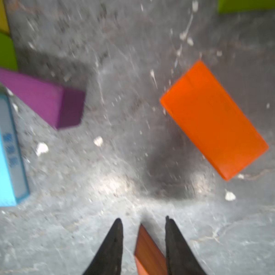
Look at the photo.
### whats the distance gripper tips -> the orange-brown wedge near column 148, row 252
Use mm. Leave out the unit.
44

